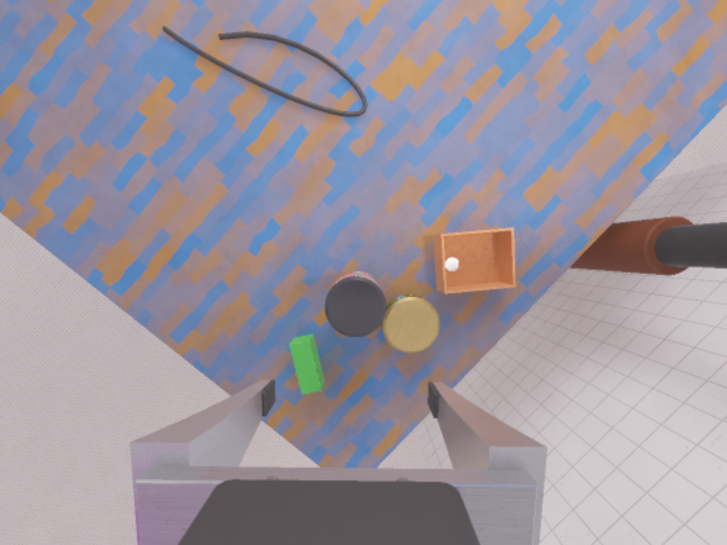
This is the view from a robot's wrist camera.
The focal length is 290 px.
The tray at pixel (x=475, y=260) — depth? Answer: About 44.9 cm.
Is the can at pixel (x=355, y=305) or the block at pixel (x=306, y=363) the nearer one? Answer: The can.
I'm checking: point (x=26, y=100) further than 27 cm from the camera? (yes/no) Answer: Yes.
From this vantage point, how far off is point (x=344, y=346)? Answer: About 45.7 cm.
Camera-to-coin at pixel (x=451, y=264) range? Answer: About 44.6 cm.
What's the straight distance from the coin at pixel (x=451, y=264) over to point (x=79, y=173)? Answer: About 56.0 cm.
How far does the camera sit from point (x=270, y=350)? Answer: About 45.5 cm.
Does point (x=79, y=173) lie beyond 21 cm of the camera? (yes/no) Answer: Yes.
